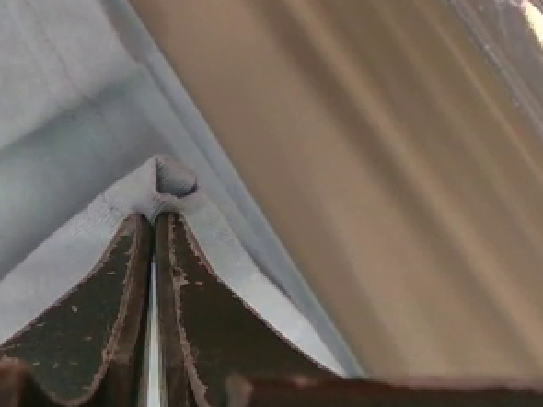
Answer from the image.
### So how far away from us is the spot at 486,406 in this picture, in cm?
Looks like 4cm.

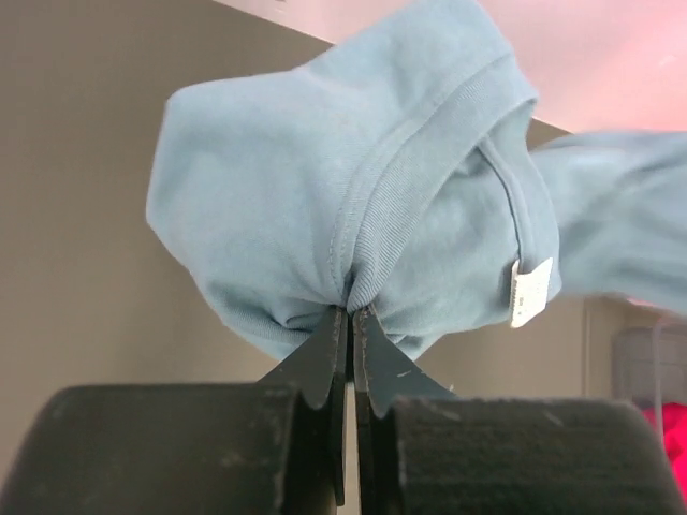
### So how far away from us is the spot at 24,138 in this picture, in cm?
Looks like 41cm.

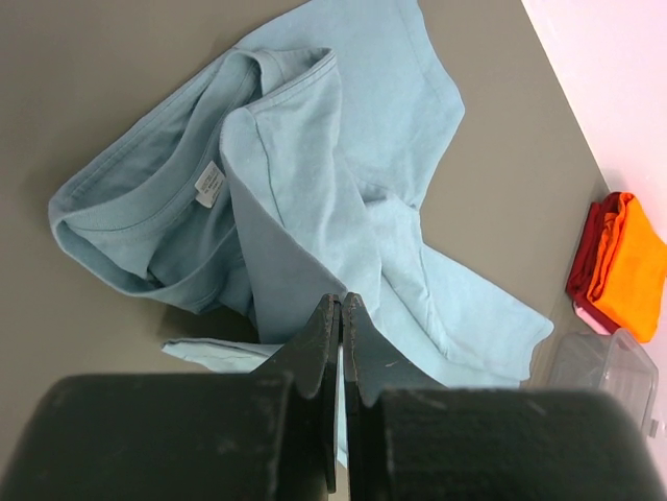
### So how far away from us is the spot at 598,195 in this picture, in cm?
Looks like 73cm.

